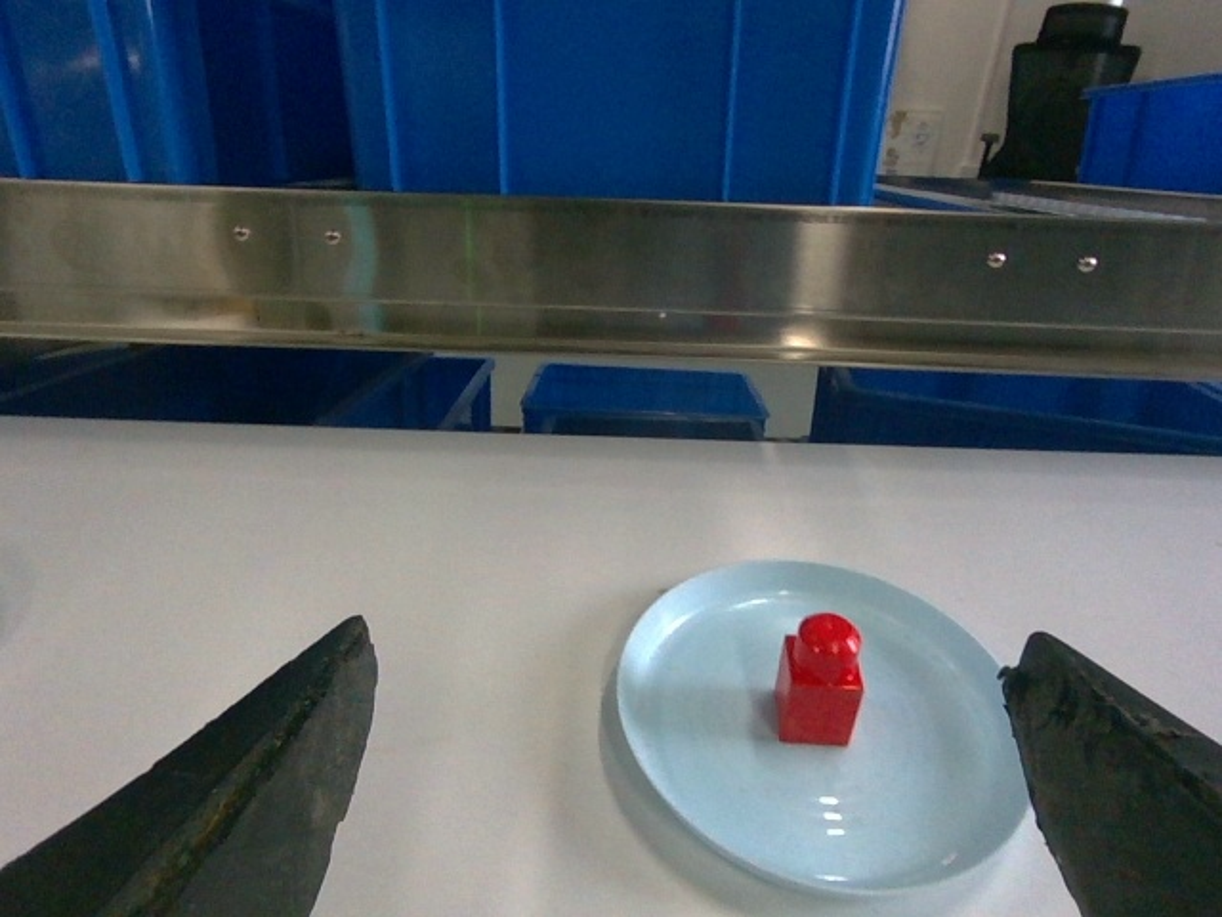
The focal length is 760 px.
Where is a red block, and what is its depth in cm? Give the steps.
Location: (820, 681)
Edges: (816, 743), (825, 613)
Apparent size = sqrt((825 - 816)^2 + (743 - 613)^2) = 130 px
Physical size ≈ 5.9 cm
Depth = focal length * physical size / apparent size = 760 * 5.9 / 130 = 34.5 cm
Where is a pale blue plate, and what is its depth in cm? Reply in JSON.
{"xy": [764, 801], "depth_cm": 31.1}
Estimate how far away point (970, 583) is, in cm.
44.5
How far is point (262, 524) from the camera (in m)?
0.47
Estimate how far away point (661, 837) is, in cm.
30.0
